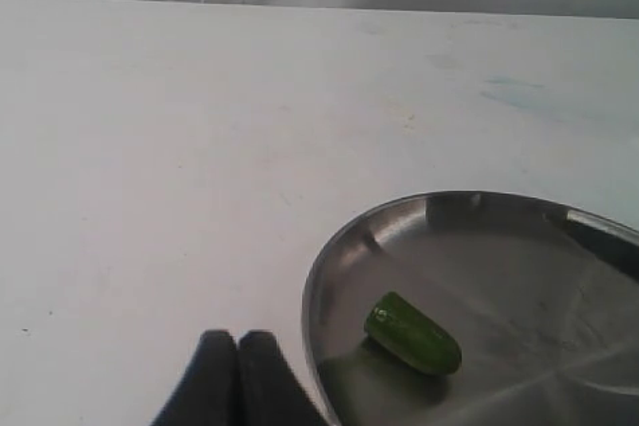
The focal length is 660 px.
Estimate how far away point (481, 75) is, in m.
0.625
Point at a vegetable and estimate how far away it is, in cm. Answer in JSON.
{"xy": [412, 333], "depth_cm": 31.3}
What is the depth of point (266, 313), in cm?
34.2
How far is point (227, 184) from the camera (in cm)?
43.9
